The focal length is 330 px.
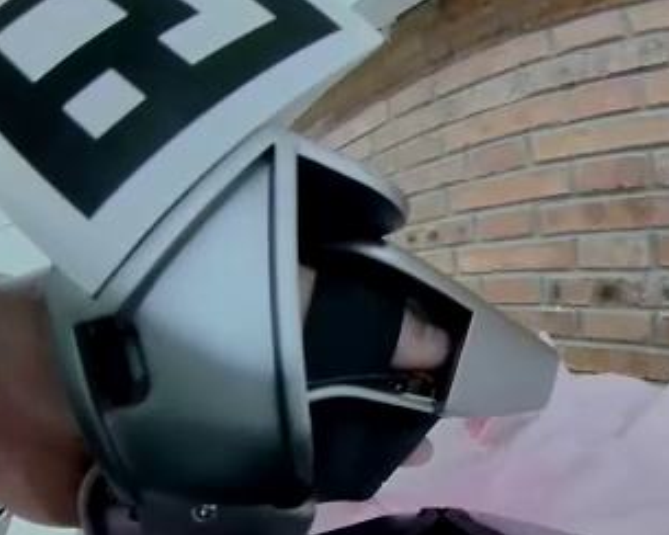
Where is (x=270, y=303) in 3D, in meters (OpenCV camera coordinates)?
(-0.012, 0.006, 0.062)

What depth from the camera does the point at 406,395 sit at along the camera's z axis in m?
0.089

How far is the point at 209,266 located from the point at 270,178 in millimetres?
19

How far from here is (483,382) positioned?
91 millimetres

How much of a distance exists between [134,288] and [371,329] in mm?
59

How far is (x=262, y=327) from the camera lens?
6.1 centimetres

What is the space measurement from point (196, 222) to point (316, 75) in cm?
3.5

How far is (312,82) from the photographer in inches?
2.52

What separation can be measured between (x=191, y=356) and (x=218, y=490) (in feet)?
0.090

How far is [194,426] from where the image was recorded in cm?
5.7

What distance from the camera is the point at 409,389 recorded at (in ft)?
0.297

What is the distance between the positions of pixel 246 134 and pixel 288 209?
0.58 inches

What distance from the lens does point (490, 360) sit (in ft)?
0.301

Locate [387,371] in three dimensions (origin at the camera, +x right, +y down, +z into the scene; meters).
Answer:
(0.014, 0.030, 0.092)

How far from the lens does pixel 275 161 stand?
0.063 meters

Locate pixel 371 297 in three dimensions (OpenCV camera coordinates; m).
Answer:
(0.010, 0.008, 0.091)

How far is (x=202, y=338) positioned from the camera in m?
0.058
